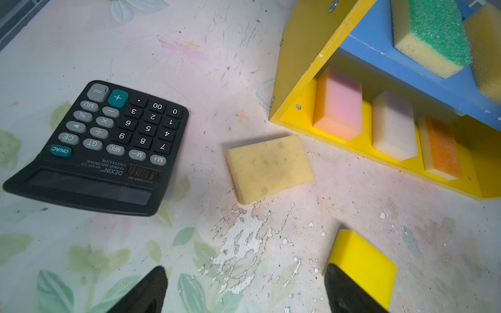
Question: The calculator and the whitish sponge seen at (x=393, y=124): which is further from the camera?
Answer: the whitish sponge

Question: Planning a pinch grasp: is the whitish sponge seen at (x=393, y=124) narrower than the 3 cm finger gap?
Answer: no

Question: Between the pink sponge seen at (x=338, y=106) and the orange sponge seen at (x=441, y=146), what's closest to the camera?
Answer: the pink sponge

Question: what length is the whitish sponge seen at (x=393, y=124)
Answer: 12.0 cm

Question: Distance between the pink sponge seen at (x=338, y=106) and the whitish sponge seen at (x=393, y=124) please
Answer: 11.7 cm

